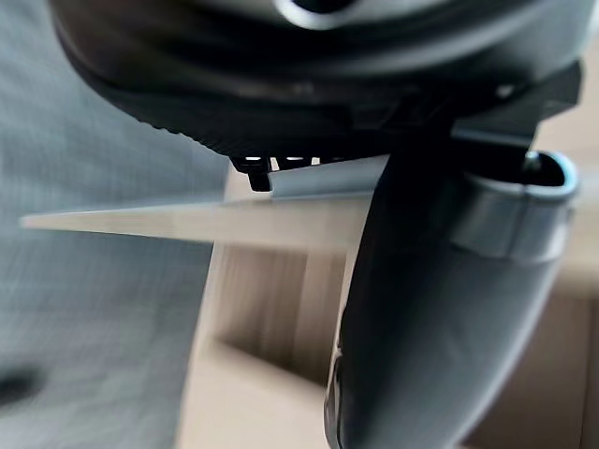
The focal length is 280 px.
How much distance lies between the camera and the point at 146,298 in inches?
27.10

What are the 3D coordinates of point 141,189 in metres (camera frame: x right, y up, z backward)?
(-0.406, 0.116, -0.668)

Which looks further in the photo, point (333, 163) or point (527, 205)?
point (333, 163)

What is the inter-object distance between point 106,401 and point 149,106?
2.708ft

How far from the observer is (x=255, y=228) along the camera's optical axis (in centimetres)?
12.1

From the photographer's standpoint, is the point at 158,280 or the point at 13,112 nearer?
the point at 13,112

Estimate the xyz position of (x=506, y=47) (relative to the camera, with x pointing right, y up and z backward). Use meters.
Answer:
(0.030, 0.029, -0.043)

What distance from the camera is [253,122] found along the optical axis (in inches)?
2.41

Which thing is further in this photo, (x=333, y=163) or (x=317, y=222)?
(x=333, y=163)

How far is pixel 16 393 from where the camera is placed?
1.664 ft

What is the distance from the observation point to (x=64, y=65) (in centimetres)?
54.2

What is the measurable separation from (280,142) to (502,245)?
0.181 feet

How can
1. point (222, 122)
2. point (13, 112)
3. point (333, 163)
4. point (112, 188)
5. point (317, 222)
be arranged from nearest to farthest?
point (222, 122), point (317, 222), point (333, 163), point (13, 112), point (112, 188)

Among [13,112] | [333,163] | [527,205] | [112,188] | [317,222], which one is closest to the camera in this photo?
[527,205]

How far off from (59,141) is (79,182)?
8.3 cm

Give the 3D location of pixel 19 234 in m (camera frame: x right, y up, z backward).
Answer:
(-0.538, 0.007, -0.506)

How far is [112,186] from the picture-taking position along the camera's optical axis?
621 millimetres

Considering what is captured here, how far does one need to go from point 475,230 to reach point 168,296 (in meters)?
0.807

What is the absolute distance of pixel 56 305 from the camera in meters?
0.554

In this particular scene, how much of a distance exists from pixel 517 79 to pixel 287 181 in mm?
92

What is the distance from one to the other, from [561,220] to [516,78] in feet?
0.080

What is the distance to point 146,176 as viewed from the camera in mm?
676

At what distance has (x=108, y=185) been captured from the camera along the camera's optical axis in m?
0.615
